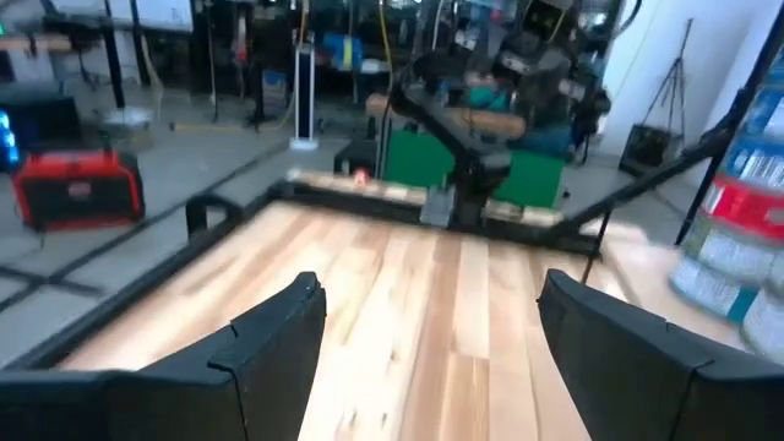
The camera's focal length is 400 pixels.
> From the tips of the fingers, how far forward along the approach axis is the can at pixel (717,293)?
Around 16.6 centimetres.
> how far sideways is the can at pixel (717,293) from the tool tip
23.2 centimetres to the right.
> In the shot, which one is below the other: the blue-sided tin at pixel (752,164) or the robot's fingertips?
The robot's fingertips.
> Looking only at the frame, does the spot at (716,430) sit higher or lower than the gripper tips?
Lower.
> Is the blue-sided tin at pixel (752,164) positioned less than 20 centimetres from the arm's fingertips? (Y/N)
N.
